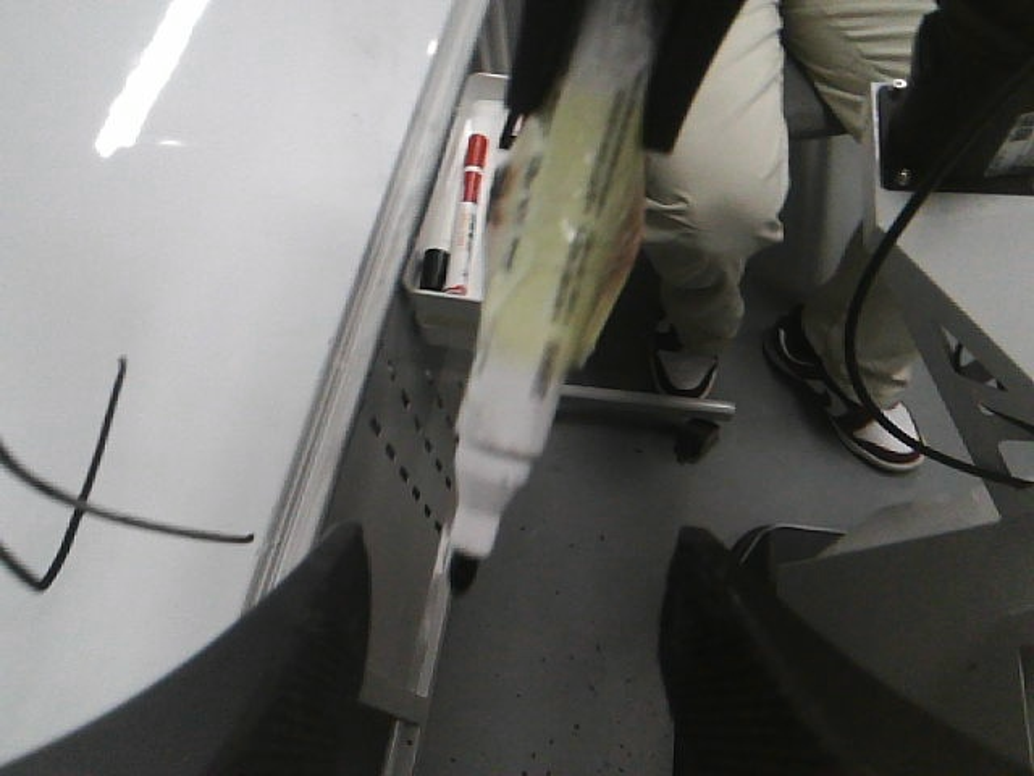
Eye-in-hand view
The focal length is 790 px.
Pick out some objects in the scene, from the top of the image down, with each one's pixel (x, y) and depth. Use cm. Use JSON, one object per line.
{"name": "red marker", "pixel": [458, 275], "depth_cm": 52.1}
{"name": "white tray", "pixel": [443, 319], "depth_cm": 52.4}
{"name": "black sneaker", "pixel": [787, 348], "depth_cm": 119.5}
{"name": "black sneaker", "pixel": [677, 372], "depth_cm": 118.6}

